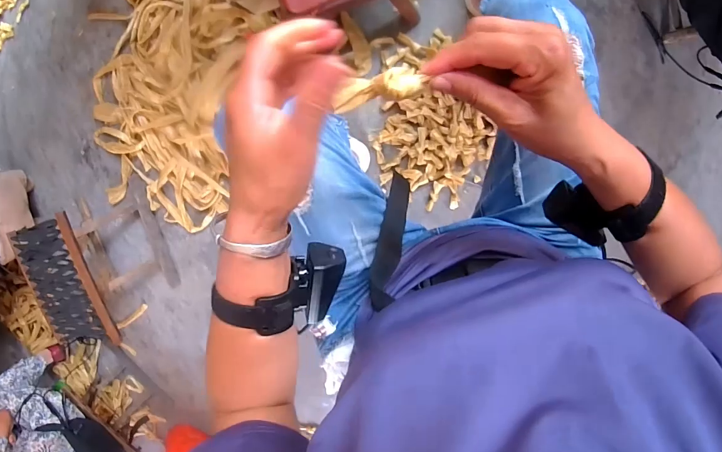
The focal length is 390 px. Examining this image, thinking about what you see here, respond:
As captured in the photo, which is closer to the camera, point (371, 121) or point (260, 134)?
point (260, 134)

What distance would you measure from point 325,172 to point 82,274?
62.4 centimetres

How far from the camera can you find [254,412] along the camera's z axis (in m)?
0.29

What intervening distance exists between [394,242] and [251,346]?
215 mm

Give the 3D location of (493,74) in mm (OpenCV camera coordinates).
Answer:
(85, -94, 220)

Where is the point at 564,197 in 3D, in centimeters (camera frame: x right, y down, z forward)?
(16.9, -2.2, 28.6)

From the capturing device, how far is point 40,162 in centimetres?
93.5

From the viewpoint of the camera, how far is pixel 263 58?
206 mm

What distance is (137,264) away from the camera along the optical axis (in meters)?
1.00

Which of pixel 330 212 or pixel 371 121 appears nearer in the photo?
pixel 330 212

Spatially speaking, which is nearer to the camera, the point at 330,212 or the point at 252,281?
the point at 252,281

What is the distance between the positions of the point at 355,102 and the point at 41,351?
175.9cm

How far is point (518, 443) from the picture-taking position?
16.5 centimetres

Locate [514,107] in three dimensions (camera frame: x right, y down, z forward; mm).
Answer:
(92, -69, 207)

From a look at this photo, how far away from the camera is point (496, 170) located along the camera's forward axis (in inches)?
17.68

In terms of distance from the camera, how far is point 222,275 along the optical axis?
257 millimetres

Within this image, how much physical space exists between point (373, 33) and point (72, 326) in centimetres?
98.9

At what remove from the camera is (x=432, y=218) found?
90.6cm

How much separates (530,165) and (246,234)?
313mm

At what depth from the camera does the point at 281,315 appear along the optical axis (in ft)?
0.92

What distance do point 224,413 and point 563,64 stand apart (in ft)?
1.17

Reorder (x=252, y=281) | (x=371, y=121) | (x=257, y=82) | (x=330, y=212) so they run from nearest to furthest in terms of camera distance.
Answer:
(x=257, y=82), (x=252, y=281), (x=330, y=212), (x=371, y=121)

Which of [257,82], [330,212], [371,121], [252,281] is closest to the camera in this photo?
[257,82]
